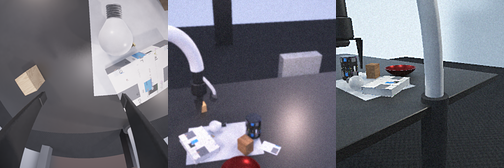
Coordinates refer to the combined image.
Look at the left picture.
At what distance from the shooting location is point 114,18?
3.63 inches

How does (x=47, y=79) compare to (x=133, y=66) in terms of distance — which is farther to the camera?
(x=47, y=79)

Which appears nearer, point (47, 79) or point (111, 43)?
point (111, 43)

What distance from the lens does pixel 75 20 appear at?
12.9cm

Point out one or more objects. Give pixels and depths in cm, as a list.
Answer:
- cube [30, 80]: 14.8 cm
- bolt [133, 44]: 13.8 cm
- bulb [115, 32]: 9.3 cm
- book [144, 72]: 14.3 cm

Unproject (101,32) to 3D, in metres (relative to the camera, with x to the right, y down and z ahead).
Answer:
(0.024, -0.074, 0.108)

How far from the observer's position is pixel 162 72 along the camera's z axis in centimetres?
13.7

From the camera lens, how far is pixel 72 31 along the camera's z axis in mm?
141

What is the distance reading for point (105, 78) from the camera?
0.609 feet

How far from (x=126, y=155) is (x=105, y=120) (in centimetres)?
158.4

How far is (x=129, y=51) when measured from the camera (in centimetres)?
15.2

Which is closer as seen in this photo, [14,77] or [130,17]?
[130,17]

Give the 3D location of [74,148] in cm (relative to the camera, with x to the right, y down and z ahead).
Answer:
(-34.9, 199.6, 217.2)

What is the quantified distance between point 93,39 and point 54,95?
0.163m

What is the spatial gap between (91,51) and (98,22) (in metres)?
0.059

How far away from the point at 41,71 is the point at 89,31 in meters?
0.136

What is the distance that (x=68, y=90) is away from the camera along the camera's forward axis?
20.6cm

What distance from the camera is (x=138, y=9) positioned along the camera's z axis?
102mm
